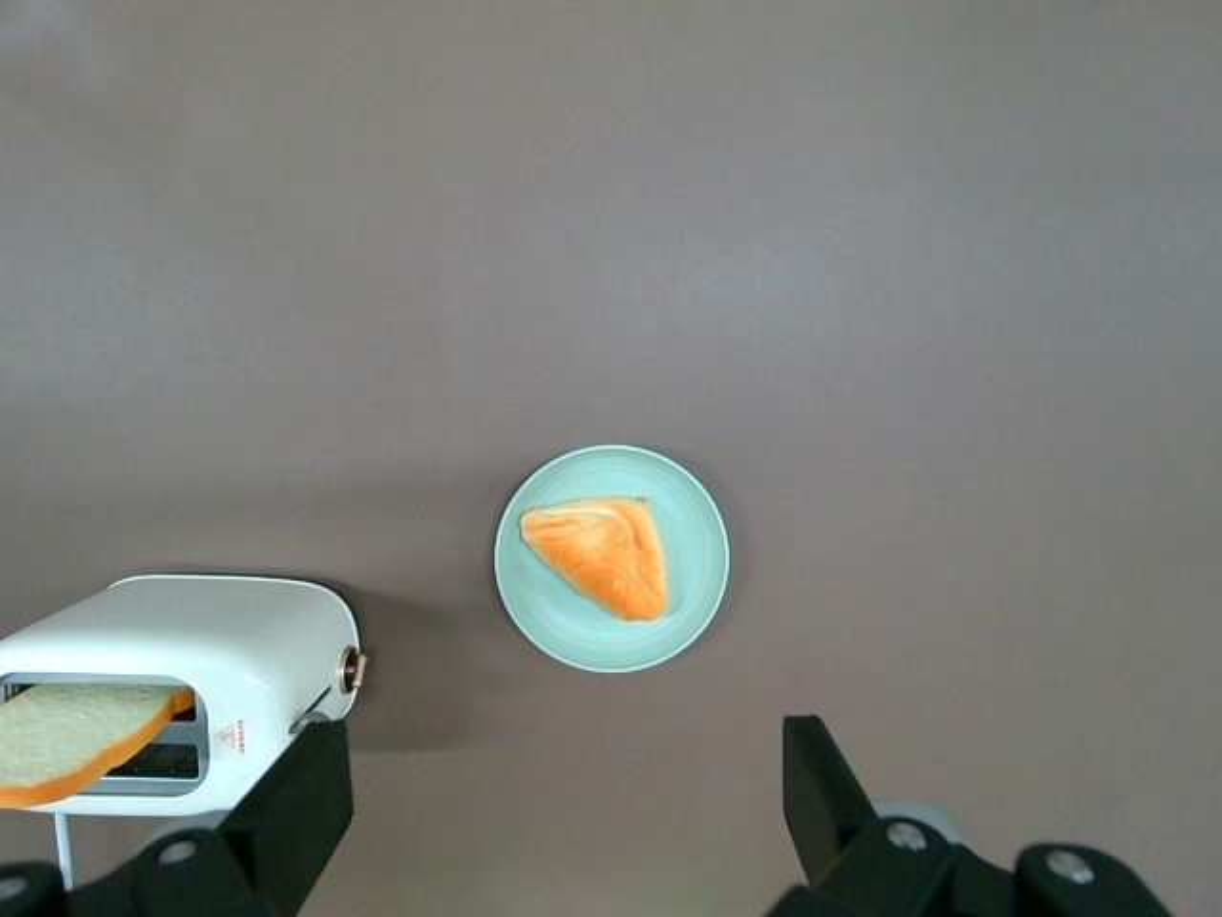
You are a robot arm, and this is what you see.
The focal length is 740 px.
Q1. Looking at the picture, what's the actual width of the orange pastry (mm)? A rough figure will do. Reply in plain English.
A1. It measures about 94 mm.

Q2. Would a 110 mm slot accommodate the pale green plate widthwise?
A2. No.

Q3. Find the distance between the pale green plate and the camera. (in mm) A rough figure will do. Reply in plain English.
A3. It's roughly 637 mm from the lens.

Q4. How far is the toaster button from me, looking through this camera (mm)? A rough figure will do. Reply in plain English.
A4. Roughly 620 mm from the viewpoint.

Q5. For my depth test, please say which of the orange pastry and the bread slice is the farther object. Reply in plain English.
A5. The farther one is the orange pastry.

Q6. how far is it the pale green plate at (x=697, y=518) to the orange pastry at (x=602, y=554)
(in mm) A rough figure will do. Reply in plain English.
A6. Around 92 mm.

Q7. The toaster button at (x=354, y=669) to the bread slice at (x=77, y=734), how far (mm)? A rough figure will do. Reply in plain English.
A7. Around 196 mm.

